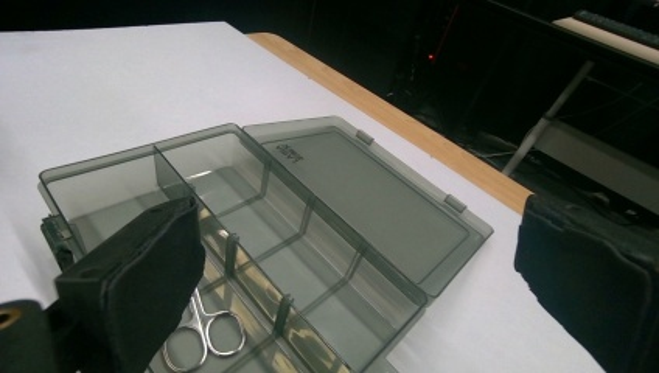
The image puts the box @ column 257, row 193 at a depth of 10.8 inches.
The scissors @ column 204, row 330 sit 7.4 inches from the camera.
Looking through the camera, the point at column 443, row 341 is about 8.7 inches away.
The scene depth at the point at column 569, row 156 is 56.2 inches.
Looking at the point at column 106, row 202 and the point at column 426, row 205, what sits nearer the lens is the point at column 106, row 202.
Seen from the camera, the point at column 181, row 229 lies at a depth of 3.0 inches.
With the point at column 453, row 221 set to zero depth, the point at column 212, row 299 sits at -4.0 inches.
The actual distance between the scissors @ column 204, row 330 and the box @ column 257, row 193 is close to 4.6 inches.
